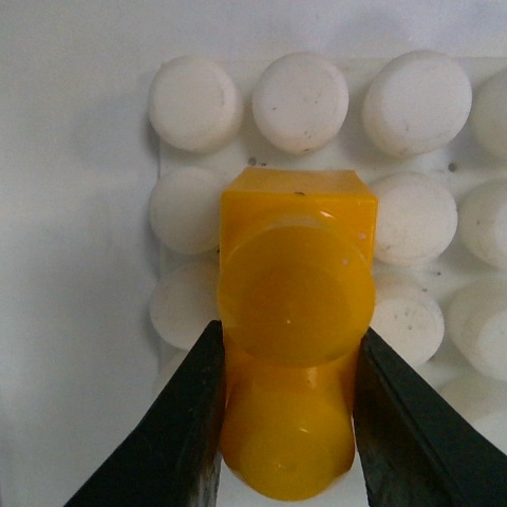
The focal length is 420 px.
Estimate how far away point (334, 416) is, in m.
0.082
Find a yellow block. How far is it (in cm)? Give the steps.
Position in the image: (296, 317)
Endpoints: (224, 333), (364, 335)
Span in pixels = sqrt((364 - 224)**2 + (335 - 333)**2) = 140 px
Actual span ~ 2.7 cm
Distance = focal length * actual span / span in pixels = 420 * 2.7 / 140 = 8.1 cm
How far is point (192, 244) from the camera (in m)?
0.135
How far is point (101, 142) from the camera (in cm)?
15.9
